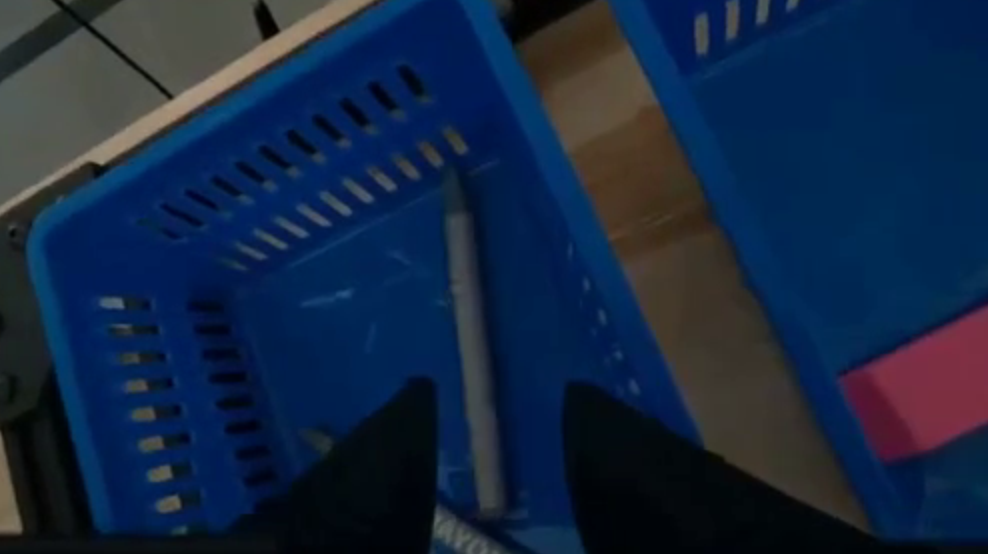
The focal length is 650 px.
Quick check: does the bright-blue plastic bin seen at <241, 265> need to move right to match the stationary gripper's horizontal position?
Yep.
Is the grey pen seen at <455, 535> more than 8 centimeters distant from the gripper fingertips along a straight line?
Nope.
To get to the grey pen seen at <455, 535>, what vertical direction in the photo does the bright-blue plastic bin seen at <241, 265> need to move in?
Down.
